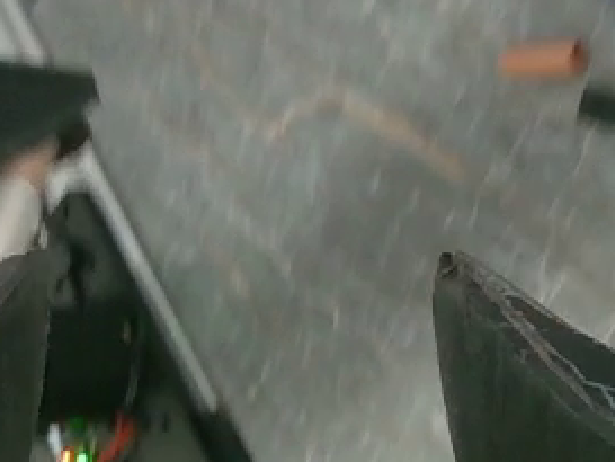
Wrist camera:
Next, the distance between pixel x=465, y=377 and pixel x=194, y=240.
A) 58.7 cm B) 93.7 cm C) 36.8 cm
C)

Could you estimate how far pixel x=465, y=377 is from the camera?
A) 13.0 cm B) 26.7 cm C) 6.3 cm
A)

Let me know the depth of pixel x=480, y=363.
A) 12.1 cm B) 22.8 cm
A)

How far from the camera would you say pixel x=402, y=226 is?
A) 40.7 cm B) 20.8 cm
A)

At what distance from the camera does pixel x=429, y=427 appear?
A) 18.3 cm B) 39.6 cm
B)

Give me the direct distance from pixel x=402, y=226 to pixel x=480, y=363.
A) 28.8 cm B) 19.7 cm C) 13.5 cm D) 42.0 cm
A)

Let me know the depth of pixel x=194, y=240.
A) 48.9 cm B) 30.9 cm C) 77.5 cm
A)

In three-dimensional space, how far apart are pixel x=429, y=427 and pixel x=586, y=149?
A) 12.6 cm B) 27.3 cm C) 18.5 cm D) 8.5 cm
A)

